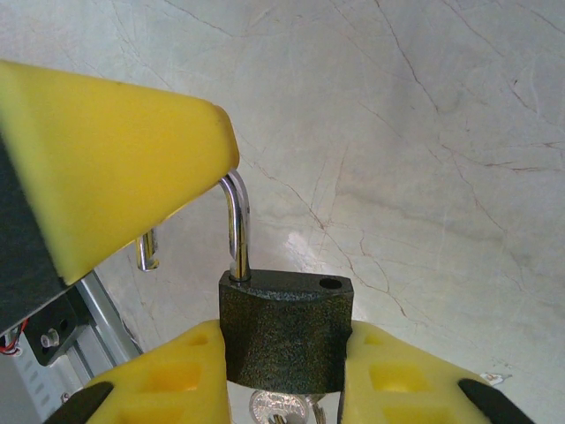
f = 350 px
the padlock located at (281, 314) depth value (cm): 7.7
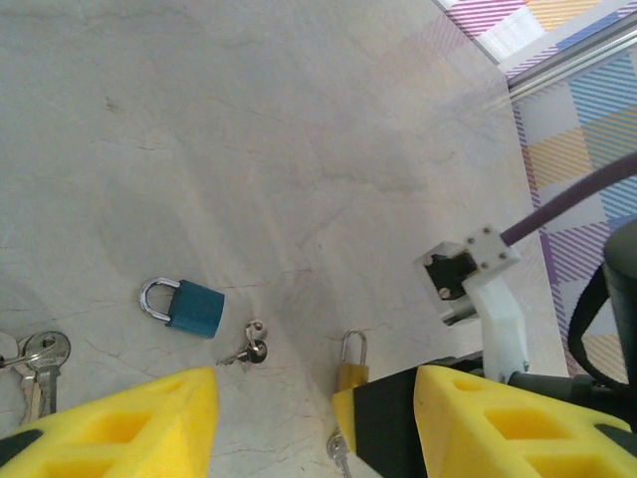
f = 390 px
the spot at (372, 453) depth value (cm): 19.7
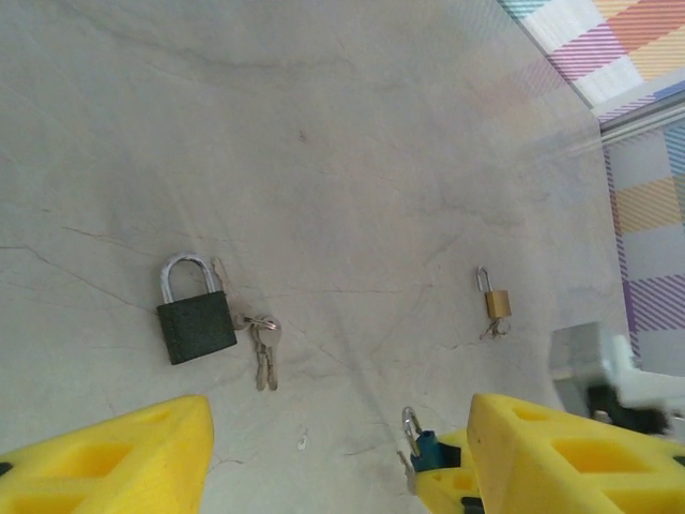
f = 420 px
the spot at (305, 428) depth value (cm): 23.5
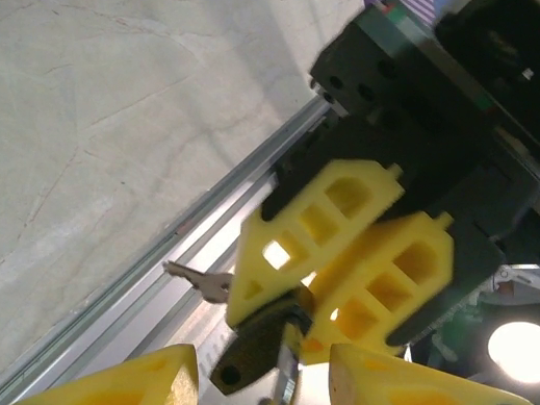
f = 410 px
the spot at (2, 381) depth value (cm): 22.0
